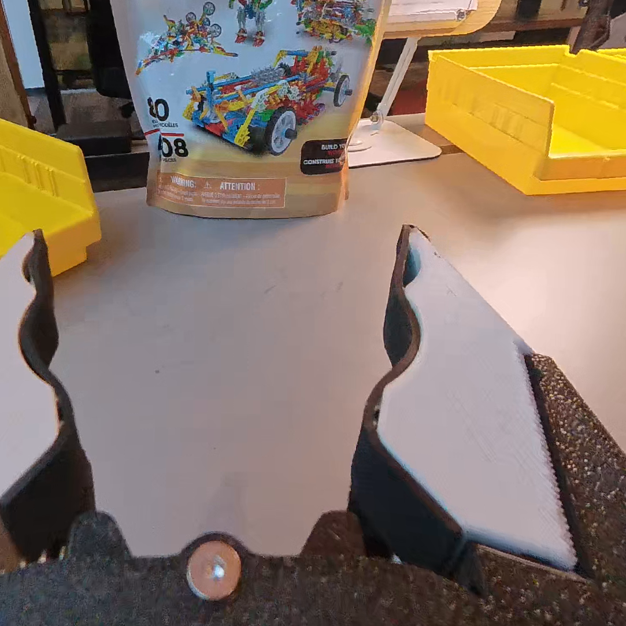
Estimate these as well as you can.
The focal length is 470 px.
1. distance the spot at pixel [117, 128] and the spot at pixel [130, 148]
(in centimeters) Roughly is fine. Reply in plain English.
The straight-line distance between the spot at pixel [117, 128] and the spot at pixel [130, 148] is 3cm.
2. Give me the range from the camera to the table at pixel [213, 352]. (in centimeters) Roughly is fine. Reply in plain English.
From where the picture was taken, the table at pixel [213, 352] is about 32cm away.
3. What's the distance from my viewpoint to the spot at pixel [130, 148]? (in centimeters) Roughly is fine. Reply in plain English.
The spot at pixel [130, 148] has a depth from the camera of 61cm.
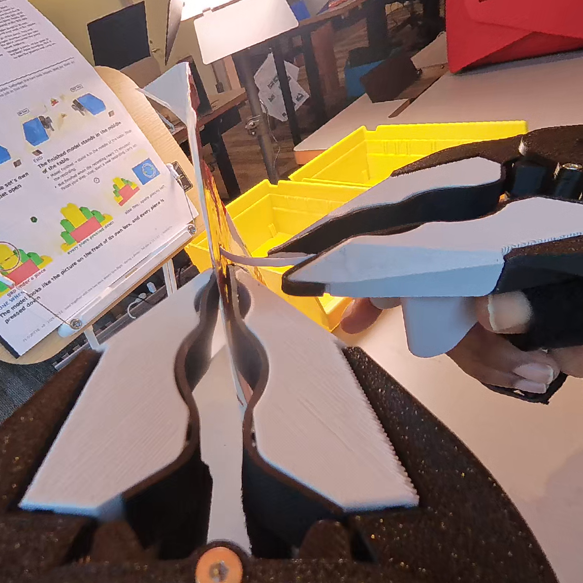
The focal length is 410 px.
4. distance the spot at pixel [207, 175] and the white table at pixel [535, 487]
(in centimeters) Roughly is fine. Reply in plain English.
The straight-line distance between the spot at pixel [207, 175] and the white table at pixel [535, 487] is 36cm.
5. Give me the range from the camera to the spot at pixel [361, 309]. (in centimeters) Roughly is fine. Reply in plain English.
From where the picture was taken, the spot at pixel [361, 309] is about 24cm away.
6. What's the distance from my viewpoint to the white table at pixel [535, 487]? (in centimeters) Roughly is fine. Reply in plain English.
The white table at pixel [535, 487] has a depth from the camera of 35cm.
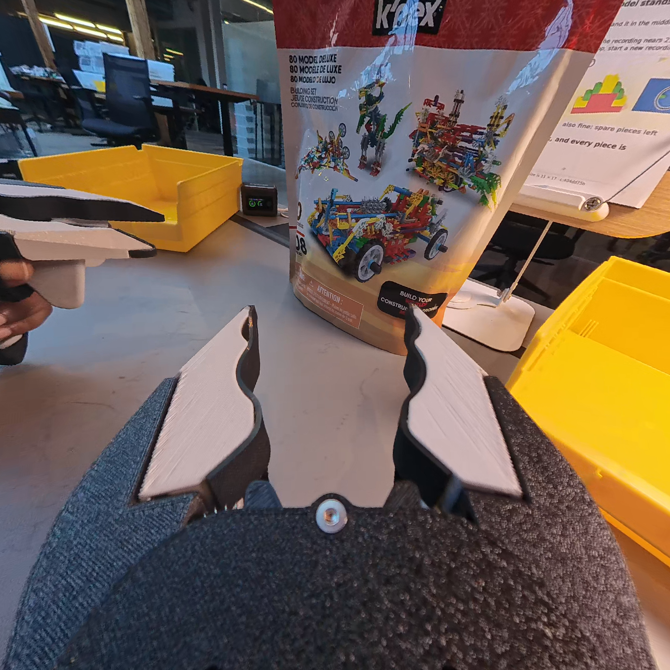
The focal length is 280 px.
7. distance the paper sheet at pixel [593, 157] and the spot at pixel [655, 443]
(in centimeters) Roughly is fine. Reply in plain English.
The straight-line distance between the paper sheet at pixel [593, 157] and the spot at pixel [655, 443] is 26cm.
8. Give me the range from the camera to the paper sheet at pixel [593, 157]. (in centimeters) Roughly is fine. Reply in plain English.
From where the picture was taken, the paper sheet at pixel [593, 157] is about 25cm away.
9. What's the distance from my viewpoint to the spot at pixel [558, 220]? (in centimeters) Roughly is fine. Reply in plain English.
The spot at pixel [558, 220] has a depth from the camera of 28cm.
